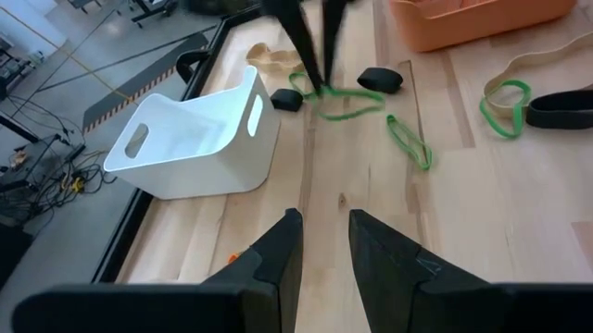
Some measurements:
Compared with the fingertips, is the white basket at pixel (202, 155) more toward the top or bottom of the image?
top
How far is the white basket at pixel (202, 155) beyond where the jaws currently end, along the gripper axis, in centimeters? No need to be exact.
18
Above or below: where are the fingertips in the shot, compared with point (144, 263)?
above
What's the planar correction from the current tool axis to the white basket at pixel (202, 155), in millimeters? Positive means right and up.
[-106, -33]
